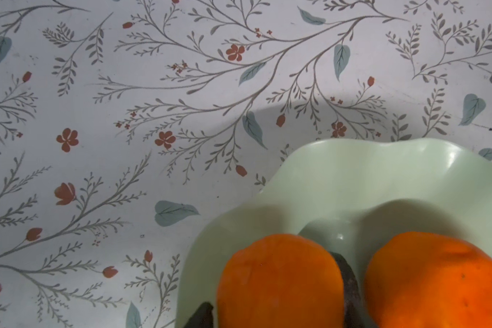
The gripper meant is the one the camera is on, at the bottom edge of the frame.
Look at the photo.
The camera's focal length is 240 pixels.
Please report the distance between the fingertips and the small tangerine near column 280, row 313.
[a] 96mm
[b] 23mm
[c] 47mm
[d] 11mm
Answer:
[d] 11mm
